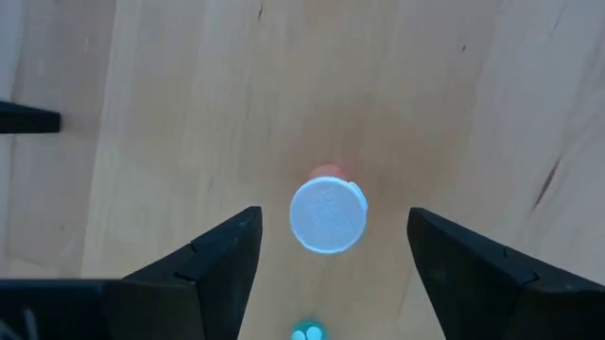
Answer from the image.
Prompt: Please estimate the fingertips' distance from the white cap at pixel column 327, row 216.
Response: around 1.0 cm

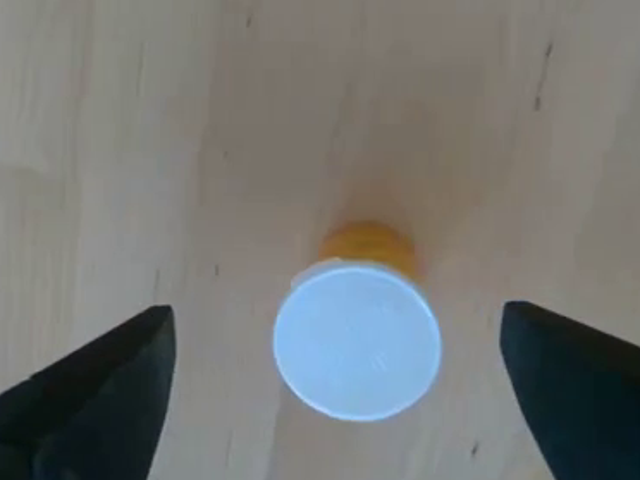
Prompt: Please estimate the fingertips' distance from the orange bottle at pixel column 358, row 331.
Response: around 4.1 cm

